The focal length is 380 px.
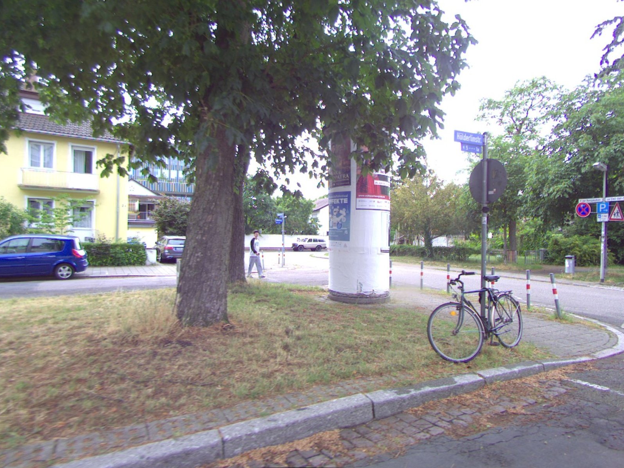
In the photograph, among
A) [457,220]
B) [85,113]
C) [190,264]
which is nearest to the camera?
[190,264]

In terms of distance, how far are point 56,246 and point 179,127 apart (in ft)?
36.1

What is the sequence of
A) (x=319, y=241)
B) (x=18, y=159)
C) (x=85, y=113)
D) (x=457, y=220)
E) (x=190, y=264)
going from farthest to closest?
(x=319, y=241) > (x=457, y=220) > (x=18, y=159) > (x=85, y=113) > (x=190, y=264)

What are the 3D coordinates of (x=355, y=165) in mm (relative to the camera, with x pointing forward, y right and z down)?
(8269, 920, -1410)

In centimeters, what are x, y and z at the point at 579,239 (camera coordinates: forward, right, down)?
(2529, 1733, 36)

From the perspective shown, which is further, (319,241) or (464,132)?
(319,241)

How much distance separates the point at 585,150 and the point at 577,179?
4.22ft

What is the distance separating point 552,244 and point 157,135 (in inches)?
1087

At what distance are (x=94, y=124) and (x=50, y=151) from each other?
18046mm

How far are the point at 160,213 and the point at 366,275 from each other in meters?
26.0

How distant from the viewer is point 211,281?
199 inches

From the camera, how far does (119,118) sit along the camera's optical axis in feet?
21.6

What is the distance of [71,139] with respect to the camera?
21.2m

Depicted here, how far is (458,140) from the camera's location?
5228mm

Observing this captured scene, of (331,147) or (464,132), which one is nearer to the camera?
(464,132)

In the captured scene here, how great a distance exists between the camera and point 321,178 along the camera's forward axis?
24.2 feet

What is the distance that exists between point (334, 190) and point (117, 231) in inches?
718

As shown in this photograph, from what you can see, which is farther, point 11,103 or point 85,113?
point 85,113

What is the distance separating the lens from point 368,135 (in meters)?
5.98

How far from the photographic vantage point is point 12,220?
18.2 meters

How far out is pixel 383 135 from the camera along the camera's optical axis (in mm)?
5845

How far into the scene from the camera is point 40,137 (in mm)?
20670

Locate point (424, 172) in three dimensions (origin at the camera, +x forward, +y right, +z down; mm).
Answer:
(27427, 7930, -4163)
